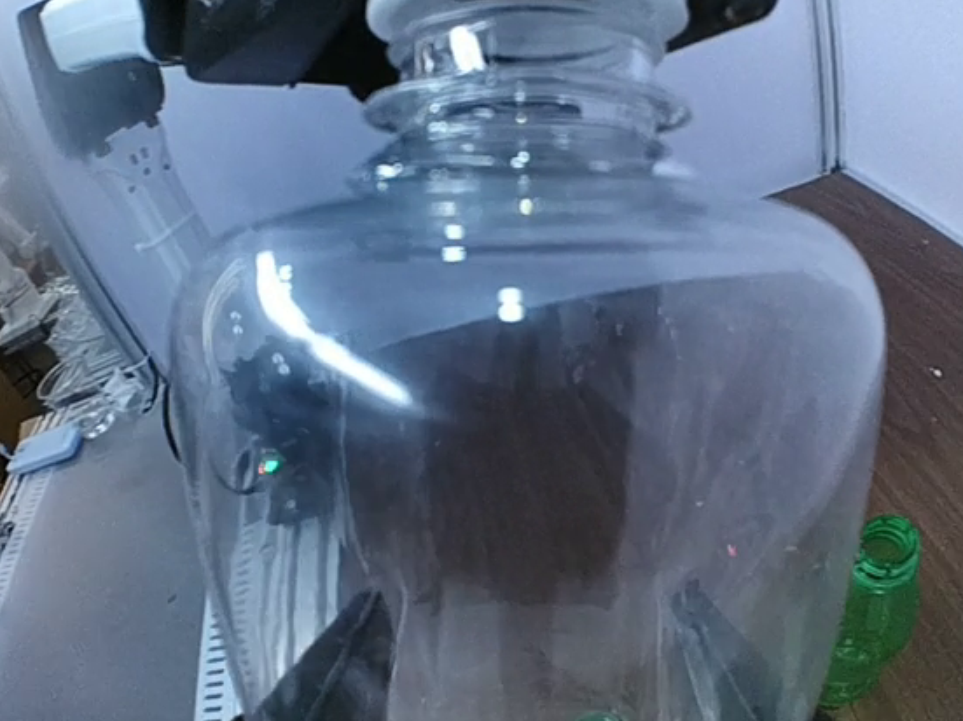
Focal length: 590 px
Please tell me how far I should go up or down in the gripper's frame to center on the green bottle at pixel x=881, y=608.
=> 102 mm down
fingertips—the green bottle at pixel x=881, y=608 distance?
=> 188 mm
